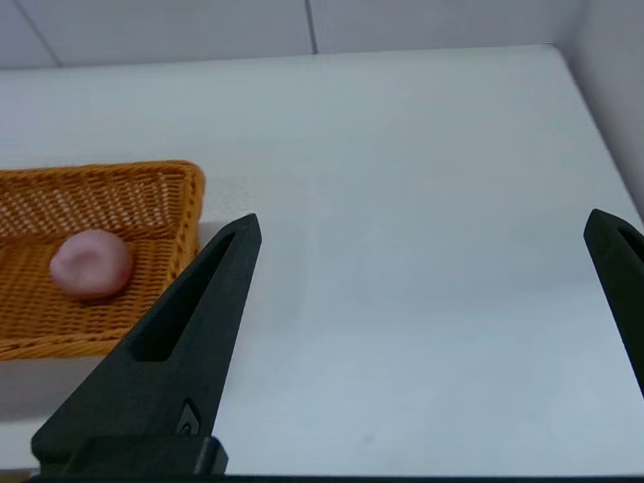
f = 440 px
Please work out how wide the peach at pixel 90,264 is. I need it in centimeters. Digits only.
7.0
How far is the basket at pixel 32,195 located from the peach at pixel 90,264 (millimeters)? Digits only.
107
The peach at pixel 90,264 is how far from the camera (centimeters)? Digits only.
41.9
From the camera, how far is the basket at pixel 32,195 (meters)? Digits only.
0.444
